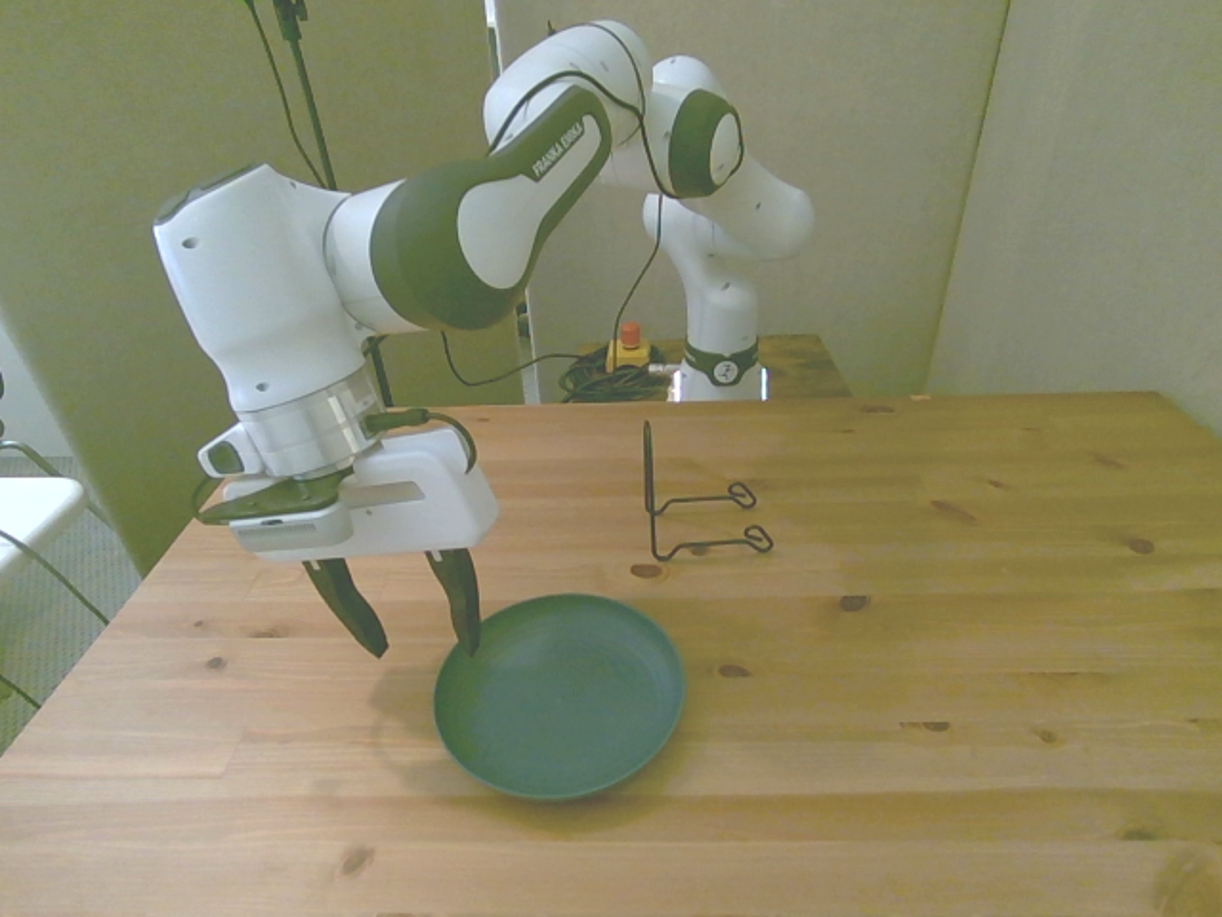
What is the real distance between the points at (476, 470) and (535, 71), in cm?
32.7
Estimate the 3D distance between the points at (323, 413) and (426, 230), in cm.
12.9
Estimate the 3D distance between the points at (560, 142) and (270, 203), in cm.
19.9
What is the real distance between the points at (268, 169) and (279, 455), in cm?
16.9
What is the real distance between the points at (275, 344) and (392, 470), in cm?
10.1
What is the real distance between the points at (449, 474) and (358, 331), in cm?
12.2
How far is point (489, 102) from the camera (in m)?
0.60
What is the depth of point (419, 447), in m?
0.46
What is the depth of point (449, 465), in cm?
46.8
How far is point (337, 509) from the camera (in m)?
0.51
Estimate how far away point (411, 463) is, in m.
0.47
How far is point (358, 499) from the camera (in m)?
0.50
